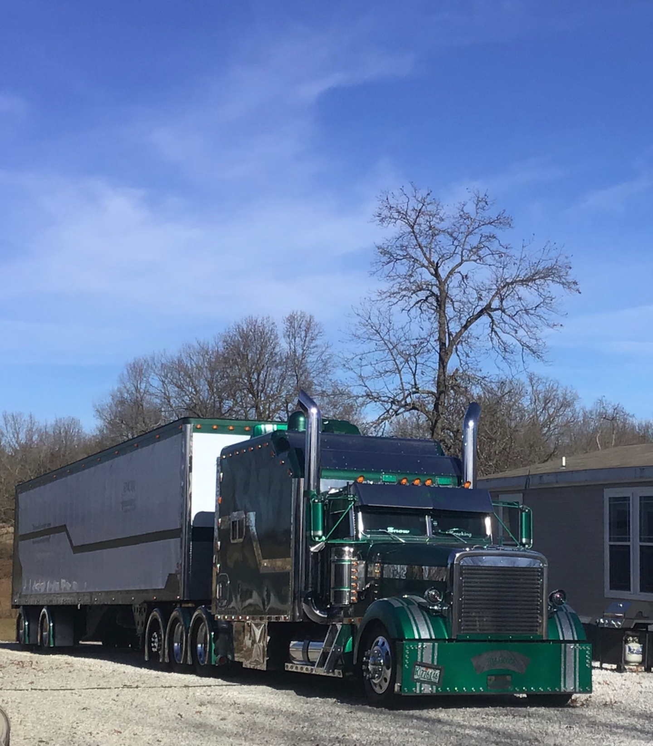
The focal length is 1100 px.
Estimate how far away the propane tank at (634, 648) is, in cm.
1400.0
